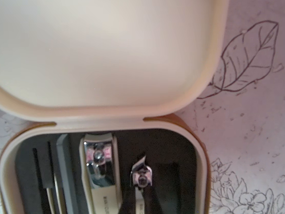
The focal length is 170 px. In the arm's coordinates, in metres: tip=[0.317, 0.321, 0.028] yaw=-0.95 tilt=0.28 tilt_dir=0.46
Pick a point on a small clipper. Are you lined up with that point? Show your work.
Small clipper: at (141, 175)
Spot straight below the gripper: (139, 178)
Gap right in the image ≈ 0.000 m
Gap up in the image ≈ 0.011 m
Image right, in the arm's axes = (cos(yaw), sin(yaw)) = (cos(-0.95), sin(-0.95)) = (0.582, -0.813)
Image up, in the arm's axes = (-sin(yaw), cos(yaw)) = (0.813, 0.582)
Move = gap right × image right + gap up × image up = 0.000 × (0.582, -0.813) + 0.011 × (0.813, 0.582) = (0.009, 0.006) m
Goal = tip + move = (0.317, 0.321) + (0.009, 0.006) = (0.326, 0.327) m
Length of the move = √(0.009² + 0.006²) = 0.011 m
Lined up (within 0.02 m)? 0.011 < 0.02, so yes
